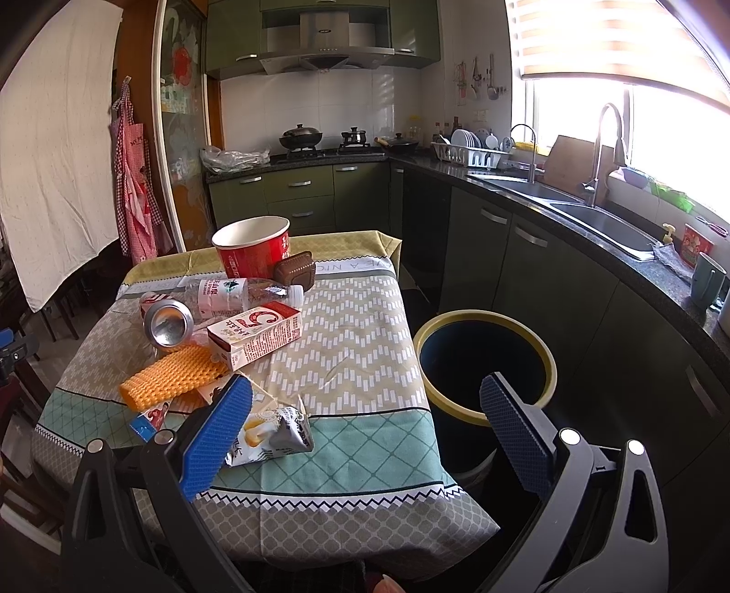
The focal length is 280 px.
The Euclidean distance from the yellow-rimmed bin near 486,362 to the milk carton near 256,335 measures 41 cm.
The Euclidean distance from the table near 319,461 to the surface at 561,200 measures 113 cm.
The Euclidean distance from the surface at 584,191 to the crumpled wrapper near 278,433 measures 124 cm.
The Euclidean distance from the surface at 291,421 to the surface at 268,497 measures 8 cm.
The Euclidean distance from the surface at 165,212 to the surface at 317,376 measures 140 cm.
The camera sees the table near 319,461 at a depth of 22 cm.
